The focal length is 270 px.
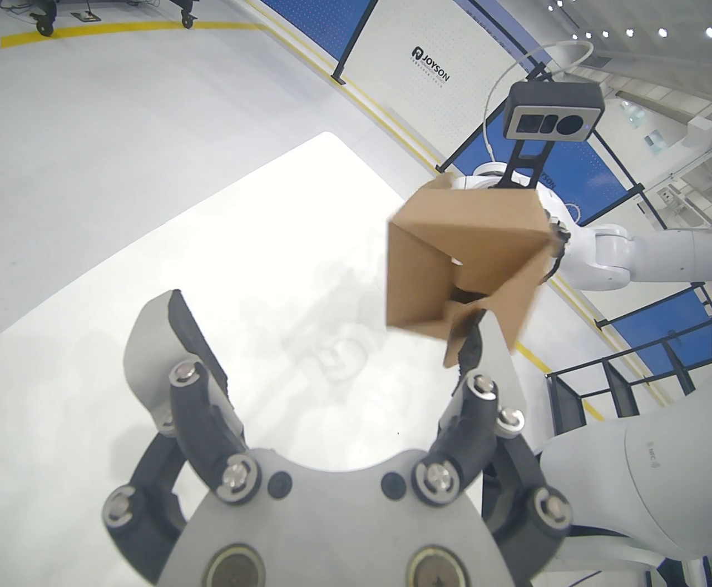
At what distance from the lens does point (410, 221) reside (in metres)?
0.14

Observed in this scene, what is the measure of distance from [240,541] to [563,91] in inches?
12.19

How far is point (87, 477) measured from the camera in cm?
18.1

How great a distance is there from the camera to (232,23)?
2129mm

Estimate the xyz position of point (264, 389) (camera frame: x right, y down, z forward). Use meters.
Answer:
(-0.084, 0.100, 0.291)

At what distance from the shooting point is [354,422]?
1.098 ft

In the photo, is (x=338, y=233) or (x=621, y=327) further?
(x=621, y=327)

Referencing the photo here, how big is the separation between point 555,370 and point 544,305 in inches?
29.74

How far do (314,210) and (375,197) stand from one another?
0.21 meters

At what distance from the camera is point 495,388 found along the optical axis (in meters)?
0.08

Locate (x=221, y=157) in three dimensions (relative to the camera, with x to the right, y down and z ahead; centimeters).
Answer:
(-59.1, -69.9, 129.4)

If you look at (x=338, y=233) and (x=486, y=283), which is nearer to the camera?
(x=486, y=283)

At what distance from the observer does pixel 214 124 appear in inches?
54.59

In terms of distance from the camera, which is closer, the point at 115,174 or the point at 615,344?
the point at 115,174

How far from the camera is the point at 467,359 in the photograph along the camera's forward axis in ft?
0.33

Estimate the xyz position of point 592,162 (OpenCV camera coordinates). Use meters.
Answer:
(2.260, -1.224, 2.219)

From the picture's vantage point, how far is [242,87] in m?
1.70

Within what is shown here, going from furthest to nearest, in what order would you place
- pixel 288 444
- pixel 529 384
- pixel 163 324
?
pixel 529 384 → pixel 288 444 → pixel 163 324

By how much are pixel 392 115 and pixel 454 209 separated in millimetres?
3199

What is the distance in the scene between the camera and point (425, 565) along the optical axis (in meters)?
0.05

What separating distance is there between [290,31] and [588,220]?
3.58 meters

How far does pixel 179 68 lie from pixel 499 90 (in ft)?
8.33

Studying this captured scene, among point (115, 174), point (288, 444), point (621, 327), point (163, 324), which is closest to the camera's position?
point (163, 324)
